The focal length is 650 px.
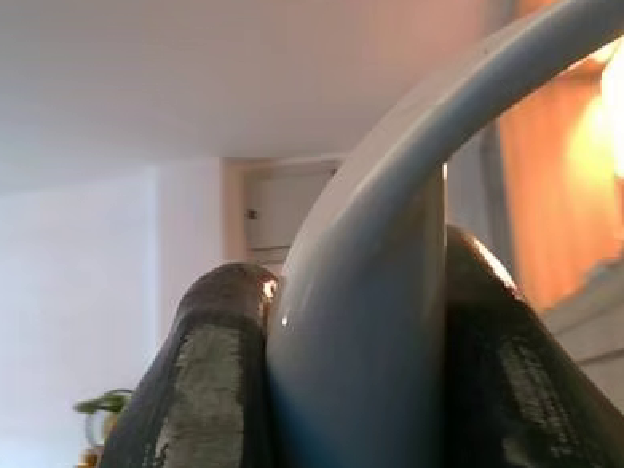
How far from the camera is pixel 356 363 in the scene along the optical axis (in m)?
0.06

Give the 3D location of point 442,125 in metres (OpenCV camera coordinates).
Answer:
(0.012, -0.010, 0.062)

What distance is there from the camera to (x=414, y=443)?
66mm

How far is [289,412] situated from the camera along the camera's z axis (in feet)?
0.22

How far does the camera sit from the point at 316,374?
6.5cm

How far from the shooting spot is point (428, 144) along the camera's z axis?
6.3cm

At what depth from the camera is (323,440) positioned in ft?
0.21

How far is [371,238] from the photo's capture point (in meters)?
0.06

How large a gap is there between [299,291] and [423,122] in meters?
0.02

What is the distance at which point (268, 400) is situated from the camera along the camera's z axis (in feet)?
0.22

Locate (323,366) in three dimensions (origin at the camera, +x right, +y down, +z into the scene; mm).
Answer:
(1, 13, 64)

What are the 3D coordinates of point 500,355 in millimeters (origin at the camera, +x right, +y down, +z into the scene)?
(18, 12, 66)

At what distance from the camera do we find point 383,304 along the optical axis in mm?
63
